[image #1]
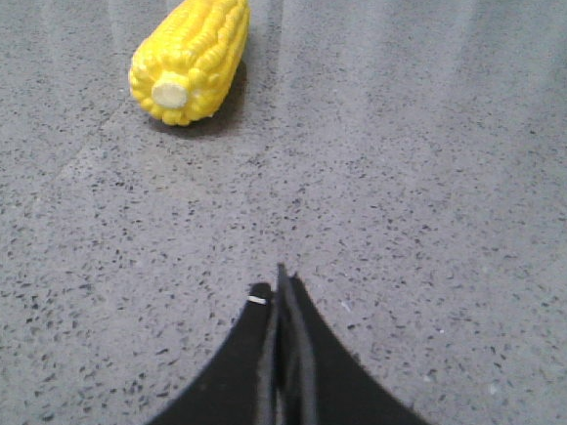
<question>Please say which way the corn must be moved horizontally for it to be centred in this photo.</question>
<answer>Right</answer>
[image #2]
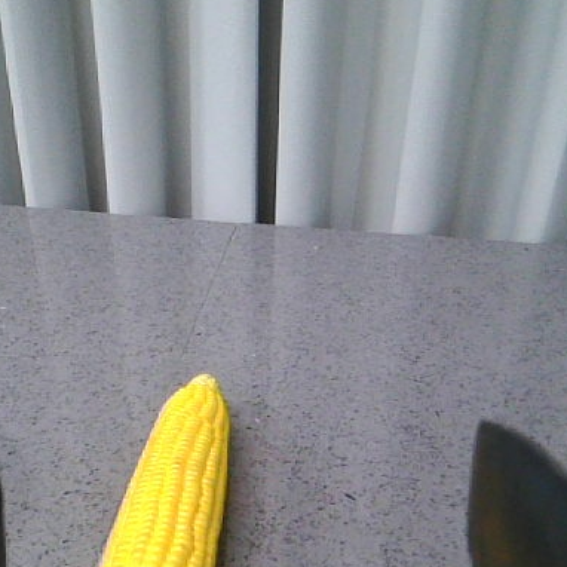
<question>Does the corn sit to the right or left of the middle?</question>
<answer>Left</answer>
